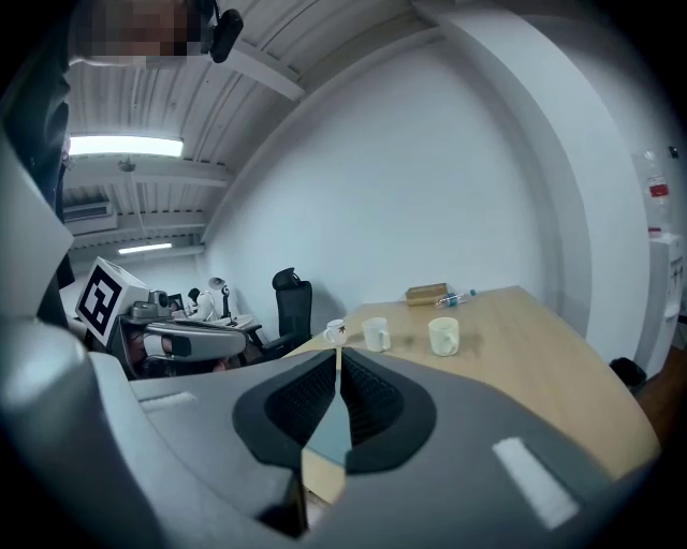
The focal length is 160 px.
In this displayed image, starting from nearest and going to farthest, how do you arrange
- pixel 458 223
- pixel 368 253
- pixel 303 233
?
pixel 458 223, pixel 368 253, pixel 303 233

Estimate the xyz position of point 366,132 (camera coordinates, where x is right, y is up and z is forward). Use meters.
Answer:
(0.157, 0.986, 0.920)

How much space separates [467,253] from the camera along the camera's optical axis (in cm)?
74.2

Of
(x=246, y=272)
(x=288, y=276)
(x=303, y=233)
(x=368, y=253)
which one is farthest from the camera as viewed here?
(x=246, y=272)

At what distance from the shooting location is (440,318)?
47.4cm

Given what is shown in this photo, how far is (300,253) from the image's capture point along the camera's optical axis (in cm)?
144.0

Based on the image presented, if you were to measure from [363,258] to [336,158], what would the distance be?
804 millimetres

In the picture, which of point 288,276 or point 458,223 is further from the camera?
point 288,276

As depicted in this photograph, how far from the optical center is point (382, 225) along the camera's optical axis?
98.9 cm

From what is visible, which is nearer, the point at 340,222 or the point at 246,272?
the point at 340,222

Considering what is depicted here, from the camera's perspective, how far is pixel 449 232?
30.71 inches

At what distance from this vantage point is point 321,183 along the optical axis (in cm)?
119.3

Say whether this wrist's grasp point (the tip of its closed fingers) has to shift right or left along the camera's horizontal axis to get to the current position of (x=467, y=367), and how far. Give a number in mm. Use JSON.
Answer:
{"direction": "right", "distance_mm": 326}

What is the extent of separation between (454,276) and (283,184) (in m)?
1.619

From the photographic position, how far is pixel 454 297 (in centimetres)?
70.4

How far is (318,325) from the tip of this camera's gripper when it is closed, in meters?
1.374

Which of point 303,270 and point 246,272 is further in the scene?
point 246,272

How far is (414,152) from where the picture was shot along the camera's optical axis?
79.2cm

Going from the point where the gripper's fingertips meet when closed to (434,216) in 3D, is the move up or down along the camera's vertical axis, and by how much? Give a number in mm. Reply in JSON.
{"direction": "up", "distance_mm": 370}

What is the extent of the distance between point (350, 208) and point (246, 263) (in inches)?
67.21

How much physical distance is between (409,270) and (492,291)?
1.578 ft

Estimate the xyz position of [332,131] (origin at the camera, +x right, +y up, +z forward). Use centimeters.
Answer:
(-9.7, 114.2, 105.8)

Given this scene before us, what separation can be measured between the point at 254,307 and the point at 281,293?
41.78 inches

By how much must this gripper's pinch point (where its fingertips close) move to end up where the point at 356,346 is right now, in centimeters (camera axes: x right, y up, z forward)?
(5.7, -24.0, 49.6)

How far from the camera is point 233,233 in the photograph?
214.7cm

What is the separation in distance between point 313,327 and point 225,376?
4.811ft

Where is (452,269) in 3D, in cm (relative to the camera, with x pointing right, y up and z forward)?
(59.8, 1.6, 79.7)
